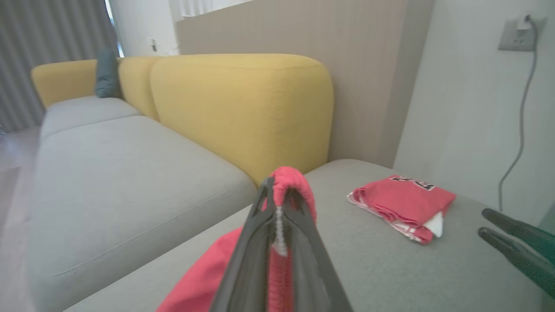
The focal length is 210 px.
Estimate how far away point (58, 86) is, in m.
1.835
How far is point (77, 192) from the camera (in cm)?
57.1
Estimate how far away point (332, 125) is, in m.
0.819
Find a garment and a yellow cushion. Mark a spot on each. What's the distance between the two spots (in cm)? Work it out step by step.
Garment: pixel (409, 202), depth ≈ 44.6 cm
Yellow cushion: pixel (243, 102), depth ≈ 65.5 cm
Difference across the image ≈ 47.3 cm
Depth difference = 65.5 - 44.6 = 20.9 cm
Straight-line distance = √(difference across the image² + depth difference²) = √(47.3² + 20.9²) = 51.7 cm
